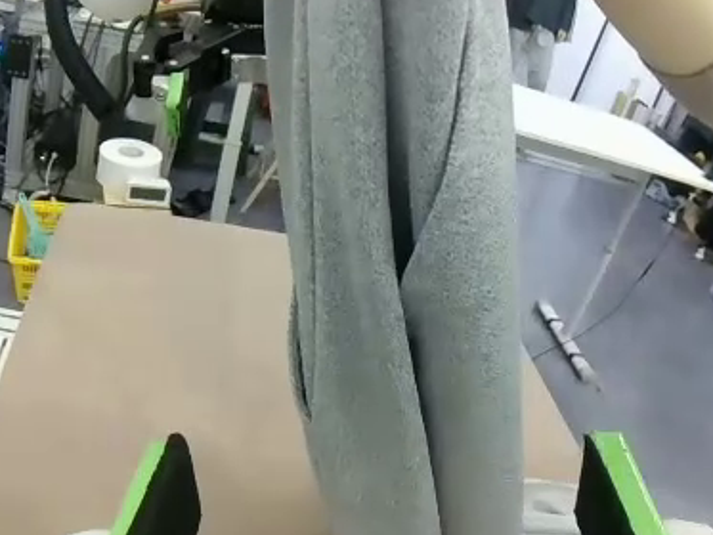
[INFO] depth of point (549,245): 341 cm
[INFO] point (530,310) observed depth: 278 cm
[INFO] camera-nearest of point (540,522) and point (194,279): point (540,522)
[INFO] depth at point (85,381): 61 cm
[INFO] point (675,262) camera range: 368 cm
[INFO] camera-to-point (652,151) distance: 217 cm
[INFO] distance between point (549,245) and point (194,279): 287 cm
